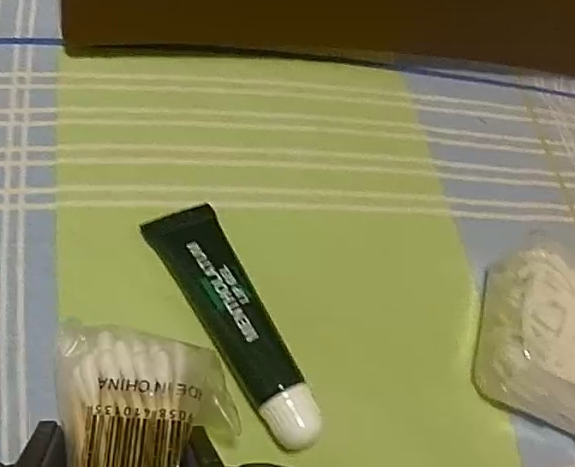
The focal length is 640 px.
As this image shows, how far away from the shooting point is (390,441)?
19.1cm

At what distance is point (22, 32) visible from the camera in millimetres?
227

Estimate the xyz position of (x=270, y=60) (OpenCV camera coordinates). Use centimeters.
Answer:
(-0.5, -7.1, 25.8)

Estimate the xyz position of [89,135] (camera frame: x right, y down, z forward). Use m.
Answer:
(-0.068, -0.035, 0.213)

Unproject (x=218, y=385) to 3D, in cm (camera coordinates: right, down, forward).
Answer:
(-1.7, 3.8, 15.5)

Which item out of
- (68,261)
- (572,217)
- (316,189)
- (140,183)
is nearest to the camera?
(68,261)

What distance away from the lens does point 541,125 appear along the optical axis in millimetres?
293

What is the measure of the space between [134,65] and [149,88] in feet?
0.042

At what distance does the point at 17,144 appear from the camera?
0.203 metres

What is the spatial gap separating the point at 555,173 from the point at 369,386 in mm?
149

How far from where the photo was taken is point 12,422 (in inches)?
6.23

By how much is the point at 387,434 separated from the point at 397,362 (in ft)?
0.080

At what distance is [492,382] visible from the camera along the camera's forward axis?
0.200 metres

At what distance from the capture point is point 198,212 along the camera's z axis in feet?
0.676

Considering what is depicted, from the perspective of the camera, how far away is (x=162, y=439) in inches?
5.42

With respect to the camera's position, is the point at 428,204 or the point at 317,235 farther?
the point at 428,204

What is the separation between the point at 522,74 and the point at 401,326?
16.9 cm

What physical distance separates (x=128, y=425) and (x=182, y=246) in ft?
0.233

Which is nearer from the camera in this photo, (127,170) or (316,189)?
(127,170)

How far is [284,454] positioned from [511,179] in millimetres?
158

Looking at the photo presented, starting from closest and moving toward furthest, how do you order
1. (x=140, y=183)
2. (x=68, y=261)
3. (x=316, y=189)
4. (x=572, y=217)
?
(x=68, y=261)
(x=140, y=183)
(x=316, y=189)
(x=572, y=217)

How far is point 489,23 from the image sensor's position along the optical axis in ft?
0.877

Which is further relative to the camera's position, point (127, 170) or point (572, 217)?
point (572, 217)
